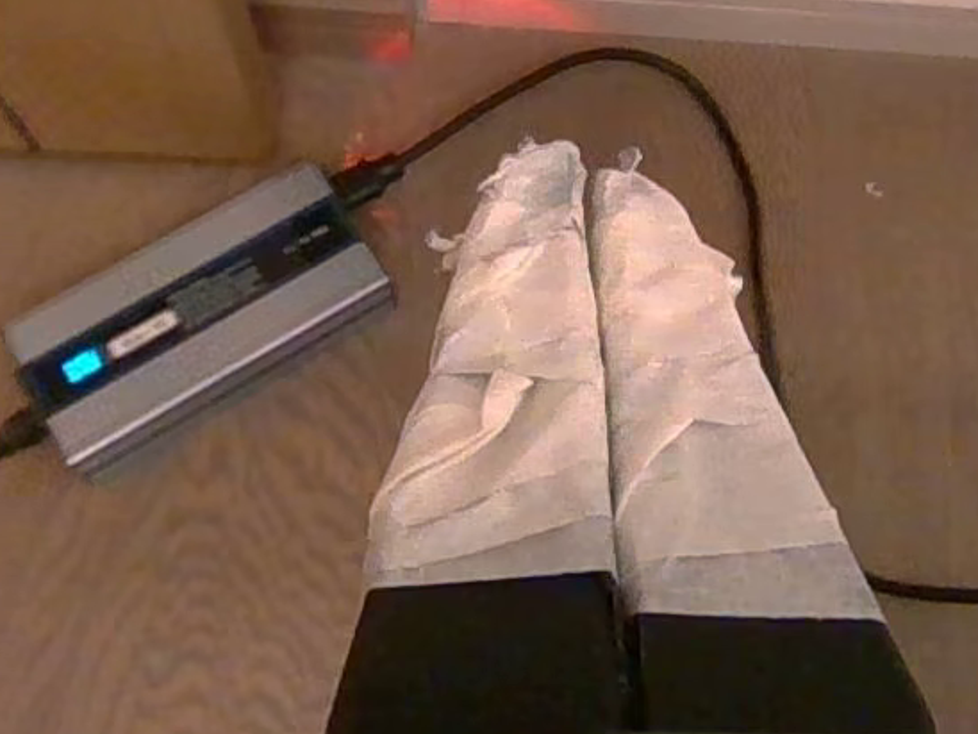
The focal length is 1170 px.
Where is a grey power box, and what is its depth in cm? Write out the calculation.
Pixel: (141, 347)
Endpoints: (35, 406), (353, 228)
Apparent size = sqrt((353 - 35)^2 + (406 - 228)^2) = 364 px
True size ≈ 21.3 cm
Distance = focal length * true size / apparent size = 1170 * 21.3 / 364 = 68.5 cm
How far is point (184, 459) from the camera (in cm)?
72.1
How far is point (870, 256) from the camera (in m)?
0.77
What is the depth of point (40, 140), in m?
0.77
